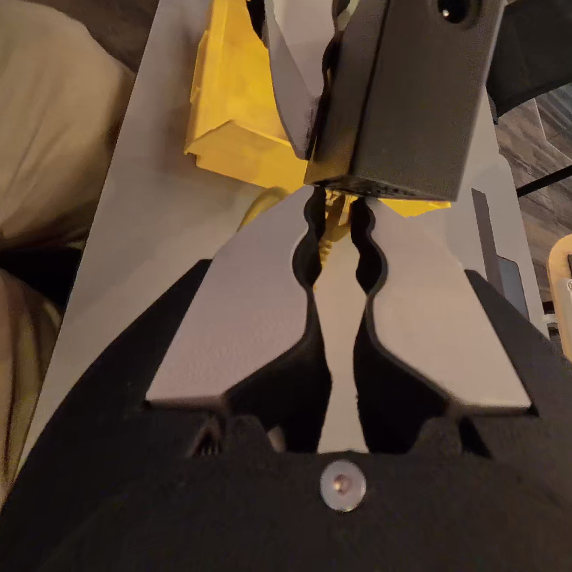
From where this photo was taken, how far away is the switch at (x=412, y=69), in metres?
It's 0.064 metres away.

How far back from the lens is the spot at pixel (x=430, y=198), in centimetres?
I'd estimate 7.3 centimetres.

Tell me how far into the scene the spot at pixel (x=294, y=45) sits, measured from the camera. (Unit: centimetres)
Its depth is about 11.7 centimetres.

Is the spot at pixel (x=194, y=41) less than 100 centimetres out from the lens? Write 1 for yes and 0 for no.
1

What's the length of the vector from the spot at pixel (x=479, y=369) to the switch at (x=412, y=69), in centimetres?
They're about 5.8 centimetres apart.

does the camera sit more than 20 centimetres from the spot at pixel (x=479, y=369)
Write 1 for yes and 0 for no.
0

